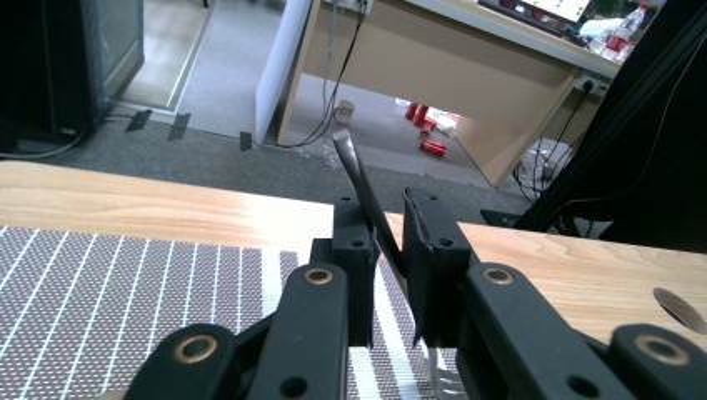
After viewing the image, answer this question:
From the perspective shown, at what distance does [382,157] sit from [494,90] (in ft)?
1.901

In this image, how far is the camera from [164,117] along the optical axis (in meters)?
1.423

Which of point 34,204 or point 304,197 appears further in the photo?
point 304,197

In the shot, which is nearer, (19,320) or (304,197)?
(19,320)

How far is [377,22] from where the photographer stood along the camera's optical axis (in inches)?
50.63

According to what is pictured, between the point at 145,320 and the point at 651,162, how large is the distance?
5.166ft

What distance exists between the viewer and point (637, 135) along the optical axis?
1251mm

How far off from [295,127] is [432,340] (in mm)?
1689

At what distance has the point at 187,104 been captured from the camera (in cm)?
155.5

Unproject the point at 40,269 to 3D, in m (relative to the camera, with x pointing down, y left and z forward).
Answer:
(0.033, 0.147, 0.169)

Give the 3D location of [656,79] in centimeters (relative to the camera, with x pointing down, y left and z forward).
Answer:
(-39.0, -98.2, 116.1)

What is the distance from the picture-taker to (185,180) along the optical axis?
118.7cm

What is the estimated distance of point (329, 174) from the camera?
1501 millimetres

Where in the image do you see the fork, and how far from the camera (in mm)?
(367, 195), 87 mm

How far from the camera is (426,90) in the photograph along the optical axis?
4.985ft

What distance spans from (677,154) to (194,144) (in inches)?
66.00

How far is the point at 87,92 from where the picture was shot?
1012mm

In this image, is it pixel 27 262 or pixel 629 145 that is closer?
pixel 27 262
